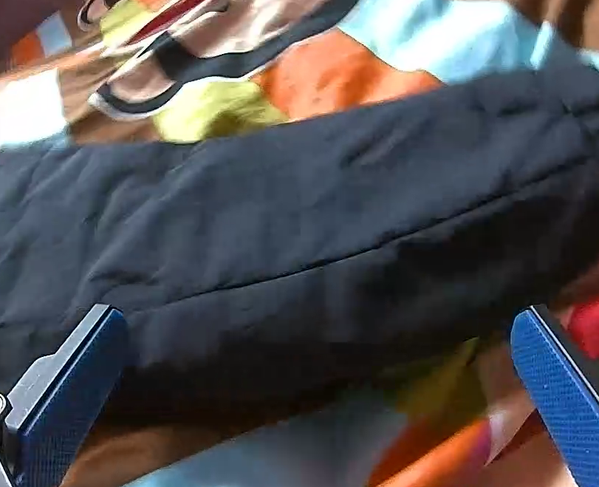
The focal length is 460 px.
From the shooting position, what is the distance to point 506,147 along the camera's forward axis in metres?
0.142

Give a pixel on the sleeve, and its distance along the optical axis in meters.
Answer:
(268,213), 0.152 meters

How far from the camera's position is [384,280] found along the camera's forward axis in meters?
0.125

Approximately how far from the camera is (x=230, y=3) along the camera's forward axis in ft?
1.063

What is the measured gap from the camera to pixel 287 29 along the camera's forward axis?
291 mm

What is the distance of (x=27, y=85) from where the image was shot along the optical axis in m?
0.308

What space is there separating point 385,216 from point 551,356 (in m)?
0.067

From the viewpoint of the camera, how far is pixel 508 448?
0.385 ft

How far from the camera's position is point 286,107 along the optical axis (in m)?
0.247

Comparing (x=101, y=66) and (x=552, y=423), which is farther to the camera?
(x=101, y=66)

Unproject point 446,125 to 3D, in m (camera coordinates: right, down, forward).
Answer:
(0.055, -0.043, 0.159)

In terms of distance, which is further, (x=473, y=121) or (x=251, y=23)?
(x=251, y=23)

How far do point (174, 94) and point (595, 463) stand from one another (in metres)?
0.287

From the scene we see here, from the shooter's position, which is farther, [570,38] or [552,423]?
[570,38]

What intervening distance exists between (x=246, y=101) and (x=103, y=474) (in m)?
0.214

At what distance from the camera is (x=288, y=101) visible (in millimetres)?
250

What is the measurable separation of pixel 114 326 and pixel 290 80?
19.7cm

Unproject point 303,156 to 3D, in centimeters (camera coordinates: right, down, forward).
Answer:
(0.1, -3.2, 16.8)
